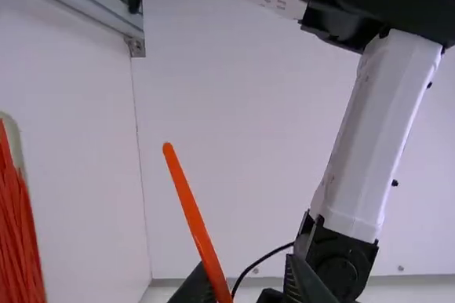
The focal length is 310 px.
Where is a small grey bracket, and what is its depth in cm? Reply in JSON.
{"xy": [135, 43], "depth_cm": 75.1}
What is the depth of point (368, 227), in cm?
26.0
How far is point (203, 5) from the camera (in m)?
0.75
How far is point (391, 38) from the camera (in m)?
0.25
